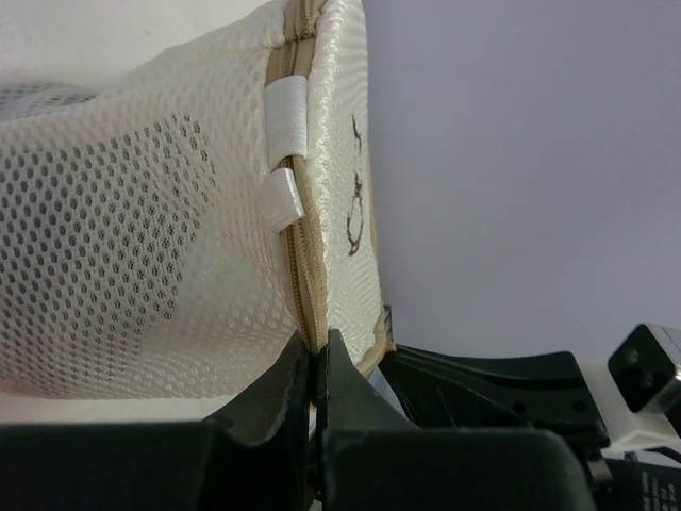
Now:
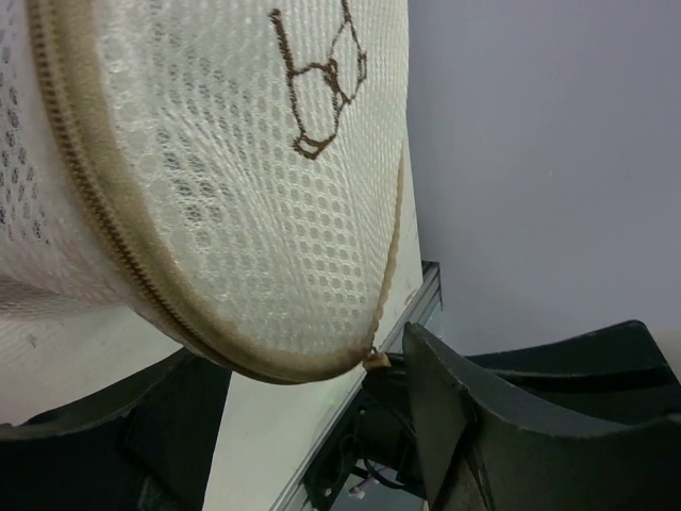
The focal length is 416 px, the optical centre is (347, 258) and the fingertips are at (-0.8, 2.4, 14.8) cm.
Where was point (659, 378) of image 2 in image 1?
[575, 383]
